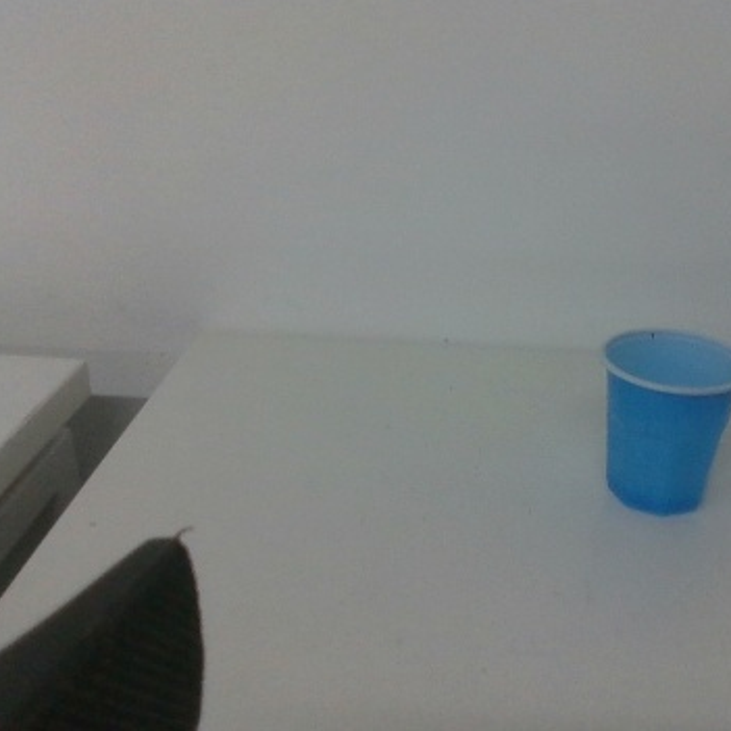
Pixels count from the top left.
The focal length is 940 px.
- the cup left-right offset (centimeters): right by 9.7
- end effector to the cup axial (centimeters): 29.8
